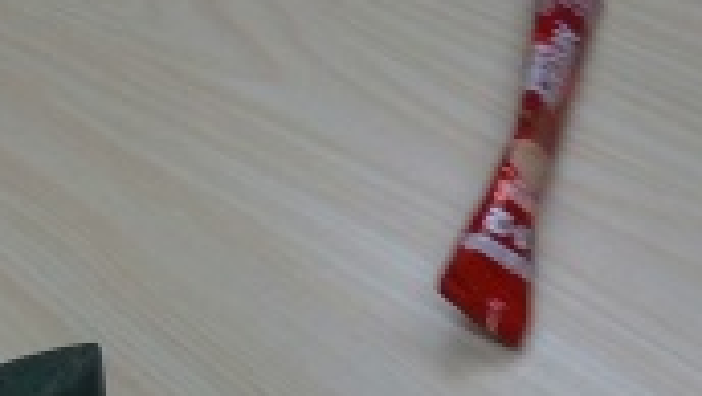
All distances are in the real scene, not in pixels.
range the spot at (438, 136) to the spot at (577, 193) - 5 cm
red sachet pixel - (524, 149)
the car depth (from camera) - no car in this image
